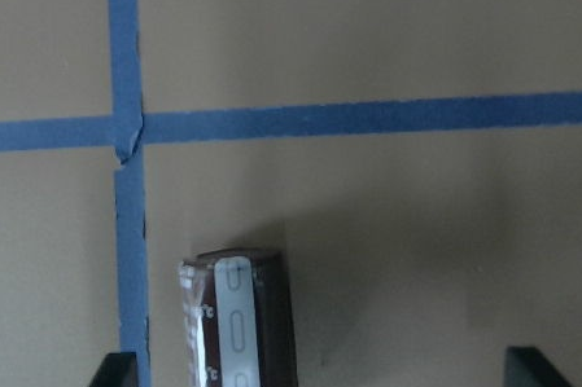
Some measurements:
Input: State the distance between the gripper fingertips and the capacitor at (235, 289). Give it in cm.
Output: 3.0
